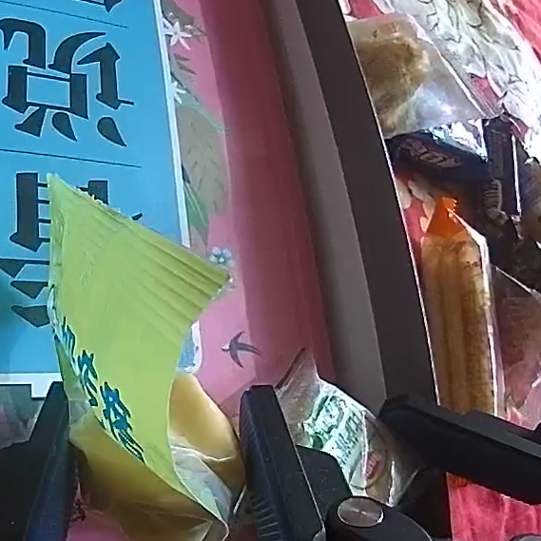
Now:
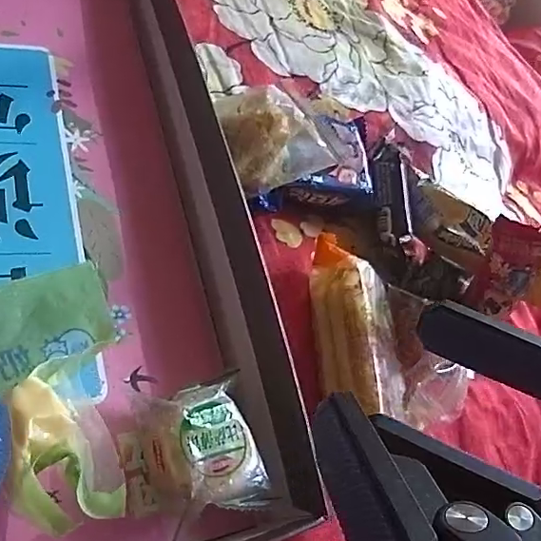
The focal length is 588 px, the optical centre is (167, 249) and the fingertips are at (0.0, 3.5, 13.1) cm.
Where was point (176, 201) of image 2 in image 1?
[286, 131]
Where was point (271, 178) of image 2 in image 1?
[398, 121]
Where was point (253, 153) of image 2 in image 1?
[386, 88]
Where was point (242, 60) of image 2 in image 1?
out of view
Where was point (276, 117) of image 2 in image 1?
[416, 51]
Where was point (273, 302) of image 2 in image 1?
[413, 271]
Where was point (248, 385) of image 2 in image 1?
[363, 372]
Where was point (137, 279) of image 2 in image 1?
[242, 218]
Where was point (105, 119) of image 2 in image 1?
[209, 17]
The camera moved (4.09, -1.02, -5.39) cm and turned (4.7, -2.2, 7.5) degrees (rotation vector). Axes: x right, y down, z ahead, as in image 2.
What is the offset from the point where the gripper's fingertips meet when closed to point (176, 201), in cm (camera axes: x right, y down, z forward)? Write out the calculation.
Same point in image 1: (286, 131)
Lens distortion: small
Without the rotation = (286, 131) rotated by (-4.7, 2.2, -7.5) degrees = (295, 164)
Disparity in x = 295 − 176 = 119 px
Pixels from centre = 295 − 167 = 128 px
Depth = (focal length × move right − pixels from centre × move ahead) / disparity = (588 × 4.09 − 128 × (-5.39)) / 119 = (2404.92 − (-689.92)) / 119 = 3094.84 / 119 = 26.0 cm
Right of the camera = (x − centre x) × depth / focal length = (176 − 167) × 26.0 / 588 = 0.4 cm
Down from the camera = (y − centre y) × depth / focal length = (201 − 249) × 26.0 / 588 = -2.1 cm
From the fingertips = (right, down, depth) − fingertips = (0.4, -2.1, 26.0) − (0.0, 3.5, 13.1) = (0.4, -5.6, 12.9) cm
Between the fingers? no
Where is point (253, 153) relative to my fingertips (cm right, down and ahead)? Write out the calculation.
Same point in image 1: (386, 88)
Lens distortion: too large to triangulate
Depth ≈ 24.8 cm
Right of the camera = (x − centre x) × depth / focal length = (253 − 167) × 24.8 / 588 = 3.6 cm
Down from the camera = (y − centre y) × depth / focal length = (153 − 249) × 24.8 / 588 = -4.0 cm
From the fingertips = (right, down, depth) − fingertips = (3.6, -4.0, 24.8) − (0.0, 3.5, 13.1) = (3.6, -7.5, 11.7) cm
Between the fingers? no
